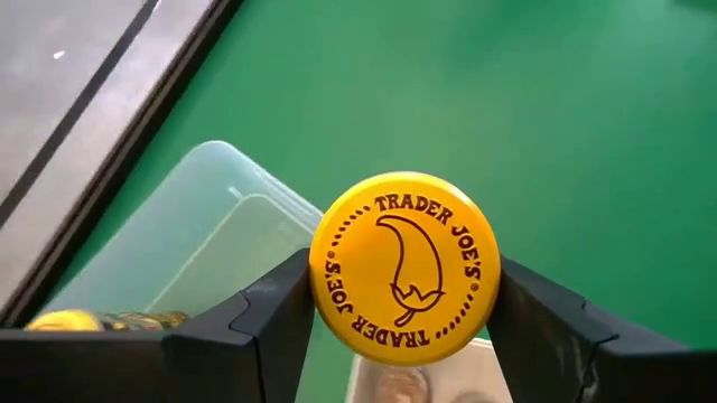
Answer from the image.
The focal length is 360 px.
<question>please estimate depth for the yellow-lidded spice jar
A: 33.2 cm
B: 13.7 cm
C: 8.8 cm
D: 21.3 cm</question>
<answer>C: 8.8 cm</answer>
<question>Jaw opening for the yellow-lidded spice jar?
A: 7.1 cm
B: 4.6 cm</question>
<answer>B: 4.6 cm</answer>
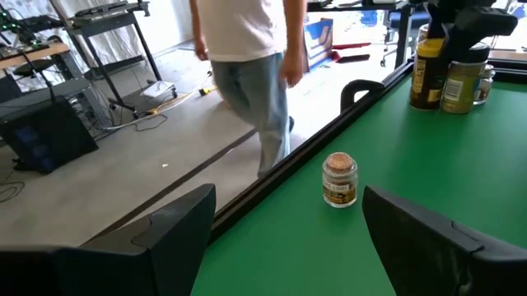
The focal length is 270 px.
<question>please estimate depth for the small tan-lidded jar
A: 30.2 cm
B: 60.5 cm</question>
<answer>A: 30.2 cm</answer>
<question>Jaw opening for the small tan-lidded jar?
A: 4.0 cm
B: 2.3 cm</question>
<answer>A: 4.0 cm</answer>
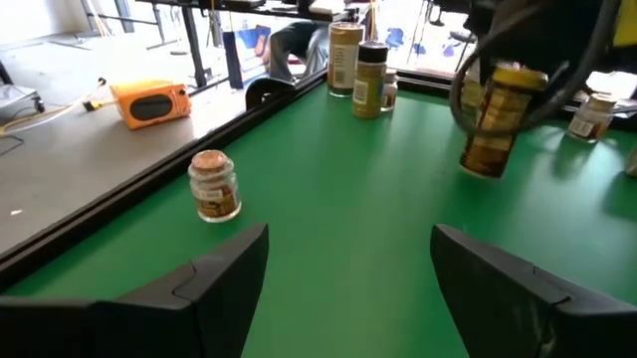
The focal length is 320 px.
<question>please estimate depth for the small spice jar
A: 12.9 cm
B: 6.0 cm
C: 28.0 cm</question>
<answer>C: 28.0 cm</answer>
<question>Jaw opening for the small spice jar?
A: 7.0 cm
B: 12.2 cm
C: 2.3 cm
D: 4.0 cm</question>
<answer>D: 4.0 cm</answer>
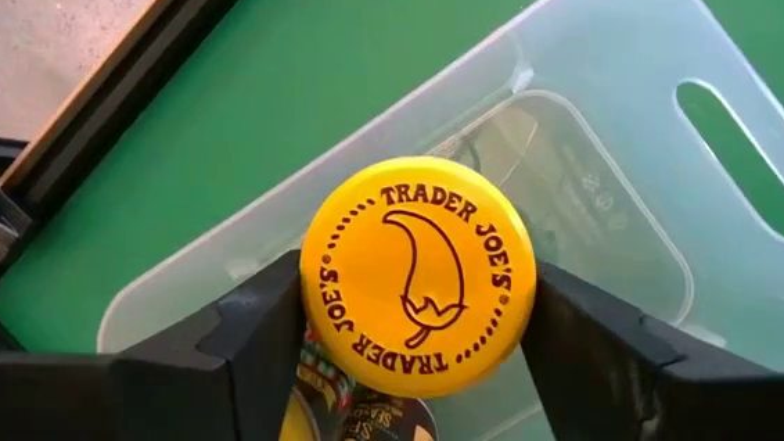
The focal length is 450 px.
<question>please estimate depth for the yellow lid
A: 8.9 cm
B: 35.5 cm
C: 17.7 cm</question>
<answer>A: 8.9 cm</answer>
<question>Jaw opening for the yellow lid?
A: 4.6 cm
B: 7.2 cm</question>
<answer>A: 4.6 cm</answer>
